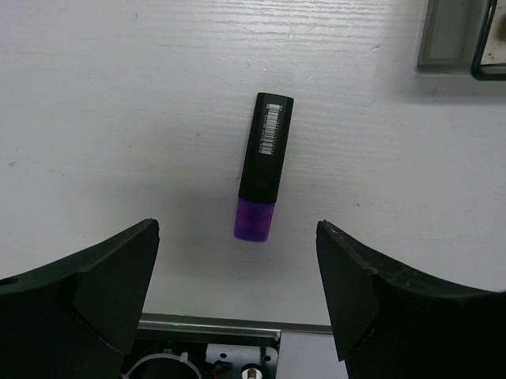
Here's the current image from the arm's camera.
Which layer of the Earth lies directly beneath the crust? The mantle
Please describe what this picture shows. The picture shows a black and purple marker-like object lying on a pale surface between two dark gripper fingers, with part of a container in the upper right corner.
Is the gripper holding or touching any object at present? The gripper does not appear to be holding or touching anything.
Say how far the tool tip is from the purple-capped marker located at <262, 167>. 70 mm
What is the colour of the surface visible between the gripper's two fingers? The surface is white or light grey.
